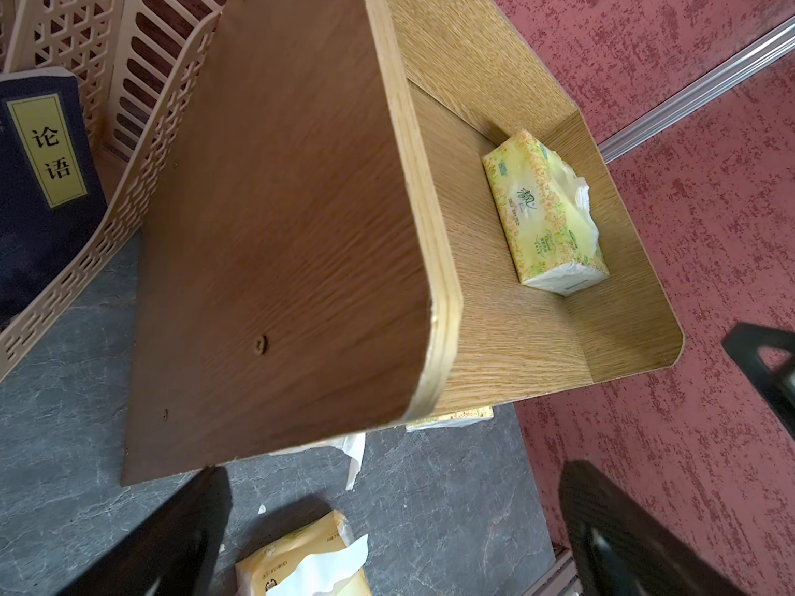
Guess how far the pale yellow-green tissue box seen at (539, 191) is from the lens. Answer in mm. Around 289 millimetres
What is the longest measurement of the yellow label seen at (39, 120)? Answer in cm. Around 8.5 centimetres
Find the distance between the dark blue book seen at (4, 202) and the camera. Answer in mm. Around 267 millimetres
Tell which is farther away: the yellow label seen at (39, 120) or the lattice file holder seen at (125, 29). The lattice file holder
